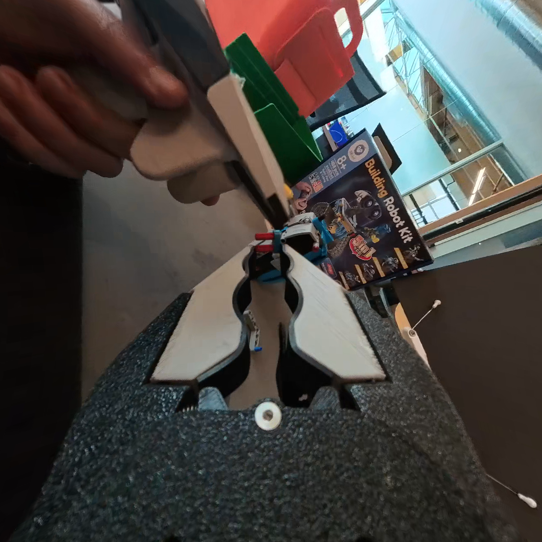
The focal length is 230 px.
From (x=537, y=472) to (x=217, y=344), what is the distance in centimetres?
55.7

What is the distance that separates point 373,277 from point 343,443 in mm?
514

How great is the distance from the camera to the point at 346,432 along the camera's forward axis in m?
0.049

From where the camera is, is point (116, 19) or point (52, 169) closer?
point (116, 19)

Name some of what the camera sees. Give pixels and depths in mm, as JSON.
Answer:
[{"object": "kit box", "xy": [366, 223], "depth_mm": 512}]

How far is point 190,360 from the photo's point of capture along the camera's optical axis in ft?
0.222

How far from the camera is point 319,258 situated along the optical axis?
0.286 m

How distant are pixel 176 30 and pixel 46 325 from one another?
15.5cm

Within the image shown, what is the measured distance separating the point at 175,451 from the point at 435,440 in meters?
0.056

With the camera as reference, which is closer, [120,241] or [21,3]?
[21,3]

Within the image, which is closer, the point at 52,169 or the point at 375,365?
the point at 375,365

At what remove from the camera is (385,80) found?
426.3cm

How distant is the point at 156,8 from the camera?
0.284ft

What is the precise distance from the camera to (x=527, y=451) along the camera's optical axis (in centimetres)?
34.5

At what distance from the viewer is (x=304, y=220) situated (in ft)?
0.932

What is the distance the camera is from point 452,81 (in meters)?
3.394

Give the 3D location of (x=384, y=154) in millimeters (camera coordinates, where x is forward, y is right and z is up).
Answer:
(1942, 966, 992)

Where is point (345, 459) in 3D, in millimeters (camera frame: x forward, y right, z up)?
(45, 15, -37)
